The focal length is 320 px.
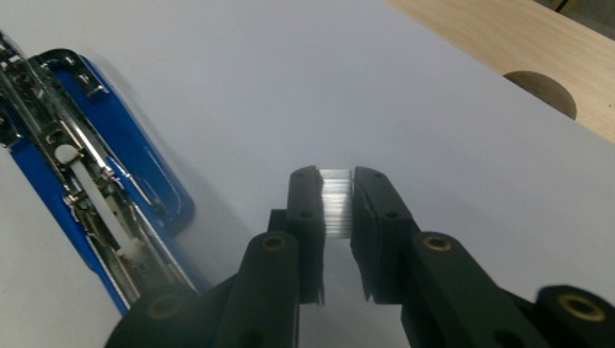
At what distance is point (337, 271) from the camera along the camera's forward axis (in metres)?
0.137

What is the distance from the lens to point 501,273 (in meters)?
0.134

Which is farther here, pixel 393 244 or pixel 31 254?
pixel 31 254

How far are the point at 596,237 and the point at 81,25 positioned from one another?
0.311 metres

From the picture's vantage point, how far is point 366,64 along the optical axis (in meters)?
0.184

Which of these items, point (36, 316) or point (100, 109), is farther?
point (100, 109)

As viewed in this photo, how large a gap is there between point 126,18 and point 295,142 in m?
0.149

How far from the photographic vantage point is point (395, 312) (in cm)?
12.9

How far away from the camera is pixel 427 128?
0.541 ft

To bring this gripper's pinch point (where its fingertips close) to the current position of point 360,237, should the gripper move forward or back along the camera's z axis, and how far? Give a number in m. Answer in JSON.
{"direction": "back", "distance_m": 0.027}

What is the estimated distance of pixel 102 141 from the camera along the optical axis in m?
0.138

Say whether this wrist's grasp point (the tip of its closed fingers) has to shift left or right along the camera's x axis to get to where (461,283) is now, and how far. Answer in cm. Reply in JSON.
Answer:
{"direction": "right", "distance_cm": 1.8}

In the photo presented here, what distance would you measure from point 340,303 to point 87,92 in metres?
0.163

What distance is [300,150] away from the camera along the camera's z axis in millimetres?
162

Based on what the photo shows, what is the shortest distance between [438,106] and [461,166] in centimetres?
3.6

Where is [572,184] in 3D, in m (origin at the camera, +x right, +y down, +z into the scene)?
(0.127, 0.005, 0.149)

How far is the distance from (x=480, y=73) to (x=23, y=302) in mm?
253

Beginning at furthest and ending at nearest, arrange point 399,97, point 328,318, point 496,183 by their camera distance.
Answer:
1. point 399,97
2. point 496,183
3. point 328,318

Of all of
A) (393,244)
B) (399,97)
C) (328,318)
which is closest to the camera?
(393,244)

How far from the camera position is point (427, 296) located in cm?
5.8

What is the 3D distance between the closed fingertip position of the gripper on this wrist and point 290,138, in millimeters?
61

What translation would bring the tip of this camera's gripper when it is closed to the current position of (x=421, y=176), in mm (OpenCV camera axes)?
(47, -5, 41)

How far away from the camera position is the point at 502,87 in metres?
0.175

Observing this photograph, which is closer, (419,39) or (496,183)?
(496,183)

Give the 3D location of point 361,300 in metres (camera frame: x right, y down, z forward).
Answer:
(0.023, 0.053, 0.132)

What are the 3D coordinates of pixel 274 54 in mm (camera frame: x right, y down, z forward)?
(-19, -72, 190)

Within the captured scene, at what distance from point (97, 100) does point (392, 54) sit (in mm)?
165
